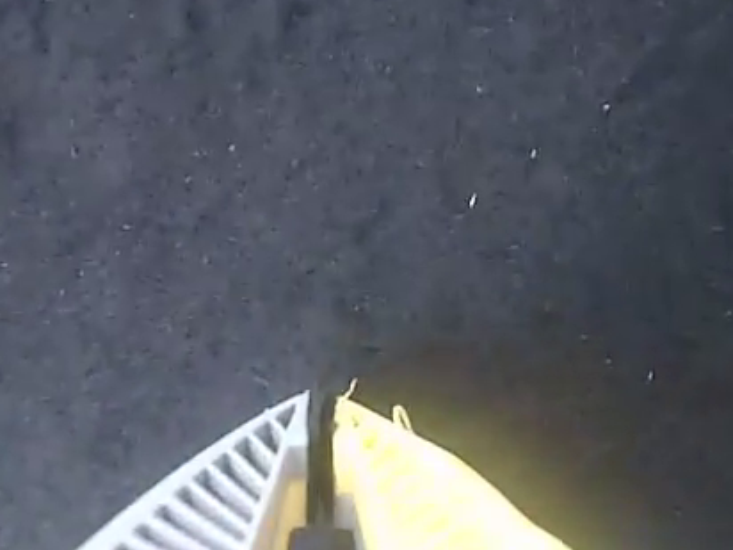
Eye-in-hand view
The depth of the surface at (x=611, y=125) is 13.7 cm.
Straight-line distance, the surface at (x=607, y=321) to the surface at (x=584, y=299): 0.5 cm.
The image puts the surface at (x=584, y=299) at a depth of 13.5 cm.
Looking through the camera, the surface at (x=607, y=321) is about 13.4 cm away.
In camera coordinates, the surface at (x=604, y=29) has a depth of 13.9 cm.
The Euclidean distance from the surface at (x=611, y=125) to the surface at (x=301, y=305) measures 6.1 cm.
